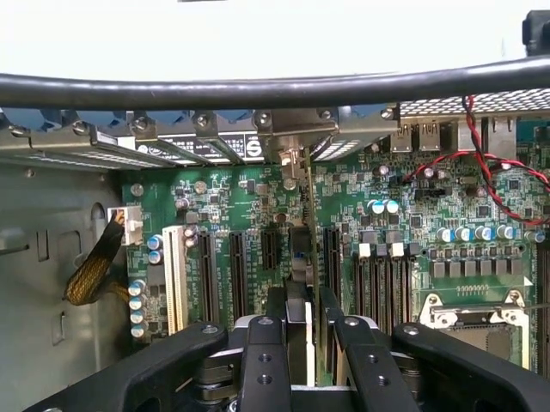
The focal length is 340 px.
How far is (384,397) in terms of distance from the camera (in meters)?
0.069

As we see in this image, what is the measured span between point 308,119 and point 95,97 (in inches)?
2.52

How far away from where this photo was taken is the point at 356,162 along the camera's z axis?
0.222m

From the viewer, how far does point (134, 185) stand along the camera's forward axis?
221 mm

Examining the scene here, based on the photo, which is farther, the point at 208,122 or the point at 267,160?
the point at 267,160

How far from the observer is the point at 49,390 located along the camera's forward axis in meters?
0.158

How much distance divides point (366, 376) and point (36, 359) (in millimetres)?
150

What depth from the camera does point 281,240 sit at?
22.4 cm

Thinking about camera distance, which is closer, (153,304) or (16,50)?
(16,50)

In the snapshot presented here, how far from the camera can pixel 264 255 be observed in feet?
0.718

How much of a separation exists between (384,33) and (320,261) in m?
0.171

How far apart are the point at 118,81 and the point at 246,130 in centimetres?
5.2

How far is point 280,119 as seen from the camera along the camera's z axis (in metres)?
0.110

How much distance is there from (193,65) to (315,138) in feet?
0.204

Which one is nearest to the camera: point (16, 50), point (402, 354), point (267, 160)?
point (16, 50)

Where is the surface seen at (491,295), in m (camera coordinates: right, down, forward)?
(0.146, 0.058, 0.226)

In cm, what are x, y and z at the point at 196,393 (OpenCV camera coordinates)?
(-2.2, 5.2, 9.5)

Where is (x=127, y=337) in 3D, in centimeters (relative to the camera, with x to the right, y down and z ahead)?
(-10.3, 9.0, 23.6)

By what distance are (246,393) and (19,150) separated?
0.109 metres

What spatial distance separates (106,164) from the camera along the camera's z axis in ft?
0.571

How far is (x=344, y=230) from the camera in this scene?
224 millimetres

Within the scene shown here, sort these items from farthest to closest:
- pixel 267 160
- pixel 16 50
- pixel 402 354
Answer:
1. pixel 267 160
2. pixel 402 354
3. pixel 16 50

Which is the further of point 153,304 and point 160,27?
point 153,304
